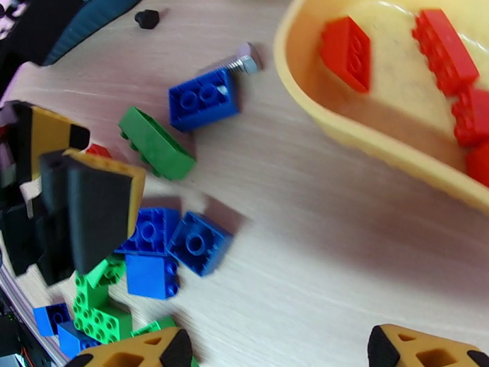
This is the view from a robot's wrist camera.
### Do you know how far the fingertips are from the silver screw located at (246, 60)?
Approximately 0.177 m.

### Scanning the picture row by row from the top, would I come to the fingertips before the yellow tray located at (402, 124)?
No.

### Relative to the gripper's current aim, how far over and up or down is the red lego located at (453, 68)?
Right 0.114 m, up 0.096 m.

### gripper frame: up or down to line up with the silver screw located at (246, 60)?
Up.

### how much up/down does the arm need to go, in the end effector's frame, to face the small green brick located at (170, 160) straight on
Up 0.026 m.

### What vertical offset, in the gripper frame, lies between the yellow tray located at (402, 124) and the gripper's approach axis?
Up 0.050 m.

